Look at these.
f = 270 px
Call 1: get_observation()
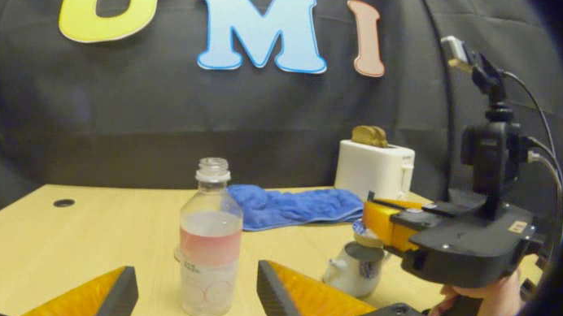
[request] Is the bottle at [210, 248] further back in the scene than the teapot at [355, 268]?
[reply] nope
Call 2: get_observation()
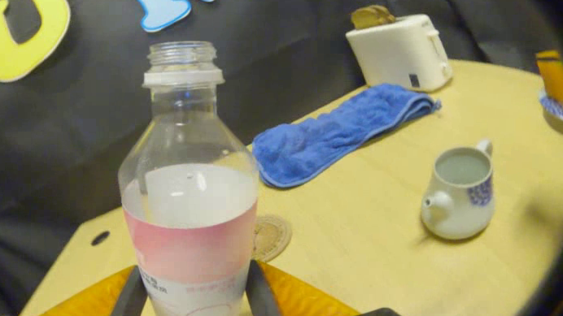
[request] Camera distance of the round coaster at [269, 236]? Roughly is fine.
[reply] 33 cm
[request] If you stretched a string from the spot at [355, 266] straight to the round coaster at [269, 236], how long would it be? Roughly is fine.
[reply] 13 cm
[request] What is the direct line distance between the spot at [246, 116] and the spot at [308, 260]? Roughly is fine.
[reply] 43 cm
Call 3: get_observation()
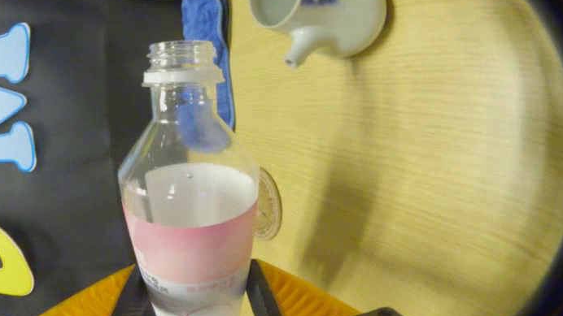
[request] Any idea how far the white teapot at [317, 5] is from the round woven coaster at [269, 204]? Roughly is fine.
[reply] 25 cm
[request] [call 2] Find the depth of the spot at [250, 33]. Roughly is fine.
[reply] 54 cm
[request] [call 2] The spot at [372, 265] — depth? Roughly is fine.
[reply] 24 cm
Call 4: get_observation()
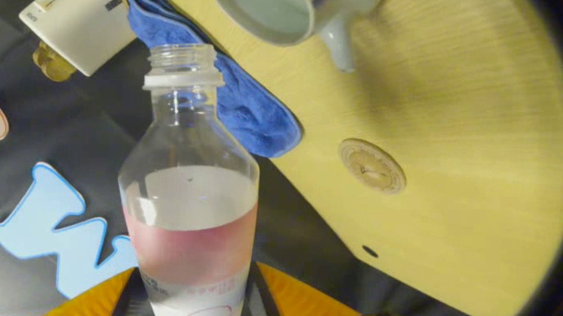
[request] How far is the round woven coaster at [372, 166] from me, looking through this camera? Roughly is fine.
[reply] 34 cm
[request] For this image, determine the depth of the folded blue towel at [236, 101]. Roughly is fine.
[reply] 40 cm
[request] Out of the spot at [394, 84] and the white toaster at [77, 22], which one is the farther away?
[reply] the white toaster at [77, 22]
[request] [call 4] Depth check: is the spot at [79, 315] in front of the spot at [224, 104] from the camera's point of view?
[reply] yep
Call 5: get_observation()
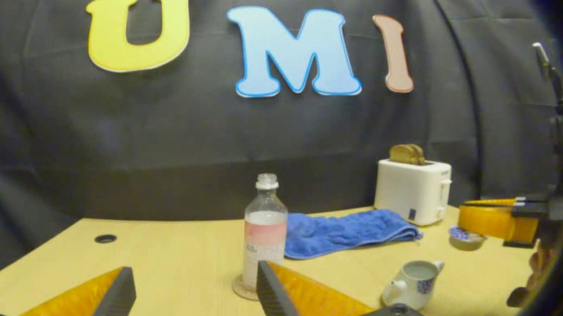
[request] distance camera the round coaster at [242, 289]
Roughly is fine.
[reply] 37 cm
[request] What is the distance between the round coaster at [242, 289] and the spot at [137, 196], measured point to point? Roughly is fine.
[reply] 44 cm
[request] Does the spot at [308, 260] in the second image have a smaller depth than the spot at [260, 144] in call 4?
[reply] yep
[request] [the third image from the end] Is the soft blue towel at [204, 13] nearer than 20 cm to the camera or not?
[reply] nope
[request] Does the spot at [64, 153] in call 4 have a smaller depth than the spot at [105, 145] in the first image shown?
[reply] yep
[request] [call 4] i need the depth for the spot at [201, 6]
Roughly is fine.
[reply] 25 cm
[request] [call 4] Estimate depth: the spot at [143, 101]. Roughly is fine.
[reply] 49 cm
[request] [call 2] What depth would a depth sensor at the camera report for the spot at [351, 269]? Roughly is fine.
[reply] 24 cm
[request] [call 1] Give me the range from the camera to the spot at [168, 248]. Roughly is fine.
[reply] 40 cm
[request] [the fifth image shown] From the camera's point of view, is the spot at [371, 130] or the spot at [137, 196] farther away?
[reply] the spot at [371, 130]
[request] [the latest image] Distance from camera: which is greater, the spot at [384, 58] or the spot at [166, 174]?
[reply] the spot at [384, 58]
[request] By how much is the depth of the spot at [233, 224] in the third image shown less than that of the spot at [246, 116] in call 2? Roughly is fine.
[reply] 51 cm
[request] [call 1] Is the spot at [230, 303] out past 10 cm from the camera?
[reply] yep
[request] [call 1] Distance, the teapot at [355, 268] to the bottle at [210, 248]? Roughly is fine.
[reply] 21 cm
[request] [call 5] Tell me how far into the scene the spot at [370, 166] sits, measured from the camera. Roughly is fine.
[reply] 82 cm
